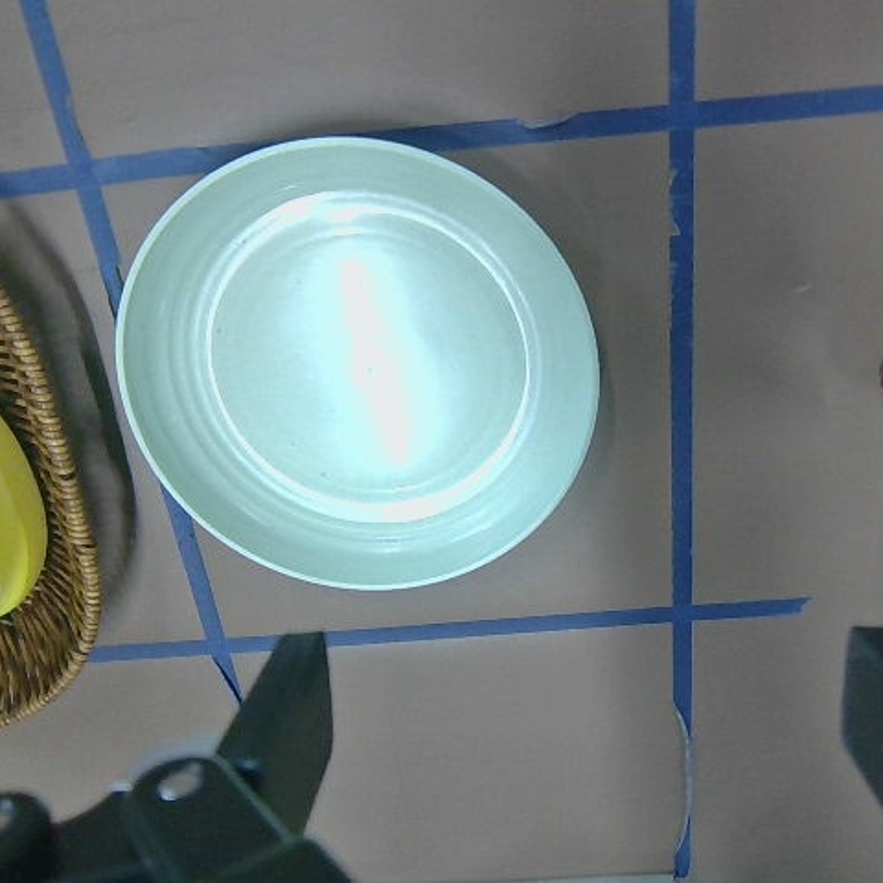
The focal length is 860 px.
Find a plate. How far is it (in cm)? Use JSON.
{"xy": [359, 366], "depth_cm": 36.8}
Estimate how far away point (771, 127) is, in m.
0.33
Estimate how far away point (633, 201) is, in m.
0.34
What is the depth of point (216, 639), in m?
0.44
